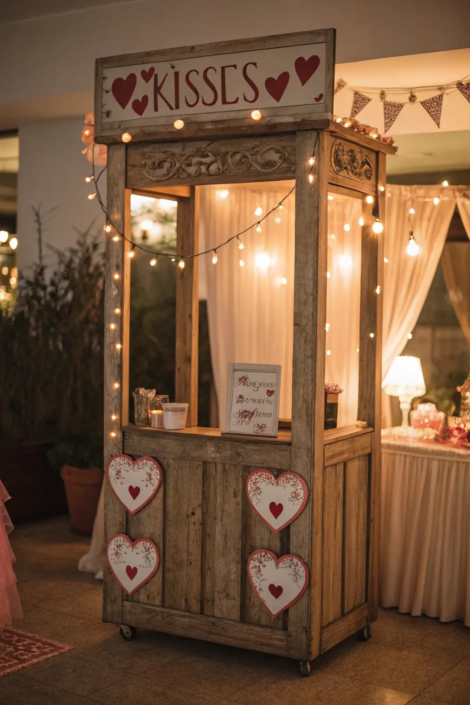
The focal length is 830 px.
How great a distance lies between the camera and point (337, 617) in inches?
157

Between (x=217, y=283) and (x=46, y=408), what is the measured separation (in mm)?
1988

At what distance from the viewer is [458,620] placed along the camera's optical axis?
4.54m

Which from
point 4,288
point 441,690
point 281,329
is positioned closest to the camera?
point 441,690

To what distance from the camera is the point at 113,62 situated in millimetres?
3926

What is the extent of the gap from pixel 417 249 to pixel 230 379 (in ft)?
5.85

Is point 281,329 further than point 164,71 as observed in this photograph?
Yes

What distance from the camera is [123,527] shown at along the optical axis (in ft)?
13.5

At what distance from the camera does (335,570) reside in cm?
396

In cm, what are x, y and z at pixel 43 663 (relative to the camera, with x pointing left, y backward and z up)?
(87, -378, -141)

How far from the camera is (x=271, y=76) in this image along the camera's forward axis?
3613 millimetres

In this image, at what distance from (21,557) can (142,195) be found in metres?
2.68

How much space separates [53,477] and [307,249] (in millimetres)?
3802

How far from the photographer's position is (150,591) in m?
4.07

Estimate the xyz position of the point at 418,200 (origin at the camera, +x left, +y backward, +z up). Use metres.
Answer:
(-1.14, -5.18, 0.94)

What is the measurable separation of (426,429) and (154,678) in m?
2.15

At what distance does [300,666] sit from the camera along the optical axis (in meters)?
3.72

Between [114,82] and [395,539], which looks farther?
[395,539]

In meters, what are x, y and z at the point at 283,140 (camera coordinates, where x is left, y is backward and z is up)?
(-0.22, -3.70, 0.94)

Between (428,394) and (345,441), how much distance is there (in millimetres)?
1527

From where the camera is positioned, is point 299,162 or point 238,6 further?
point 238,6

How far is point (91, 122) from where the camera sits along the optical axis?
17.4 ft

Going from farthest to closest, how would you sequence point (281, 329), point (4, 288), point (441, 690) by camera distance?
point (4, 288), point (281, 329), point (441, 690)
